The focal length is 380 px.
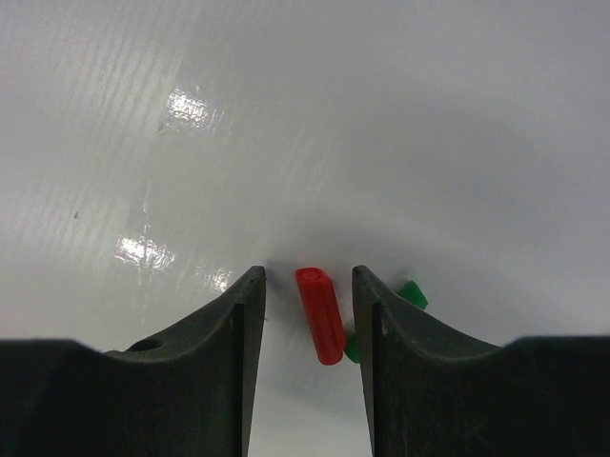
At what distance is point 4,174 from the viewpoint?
14.2 cm

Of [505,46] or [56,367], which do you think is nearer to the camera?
[56,367]

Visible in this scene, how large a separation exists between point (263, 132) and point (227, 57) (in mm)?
29

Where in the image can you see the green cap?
[412, 294]

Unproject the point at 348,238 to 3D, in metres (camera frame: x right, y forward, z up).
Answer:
(0.015, 0.153, -0.002)

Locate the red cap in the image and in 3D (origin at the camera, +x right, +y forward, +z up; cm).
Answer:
[320, 318], at (0.4, 15.3, -3.5)

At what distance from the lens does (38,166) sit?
0.464 ft

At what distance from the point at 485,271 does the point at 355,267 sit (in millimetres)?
61

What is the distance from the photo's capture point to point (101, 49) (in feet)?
0.433

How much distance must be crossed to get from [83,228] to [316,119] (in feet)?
0.334

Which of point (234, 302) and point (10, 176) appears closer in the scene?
point (234, 302)

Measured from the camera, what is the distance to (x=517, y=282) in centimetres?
16.0

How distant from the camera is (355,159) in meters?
0.145

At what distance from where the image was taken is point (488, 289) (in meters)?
0.161

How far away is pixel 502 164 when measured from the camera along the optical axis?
14.7 centimetres

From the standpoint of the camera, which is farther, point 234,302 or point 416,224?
point 416,224

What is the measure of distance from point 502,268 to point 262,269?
0.102 m

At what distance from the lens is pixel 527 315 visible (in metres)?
0.165

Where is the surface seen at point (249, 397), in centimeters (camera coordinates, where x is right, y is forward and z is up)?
(-1.8, 10.6, -4.7)
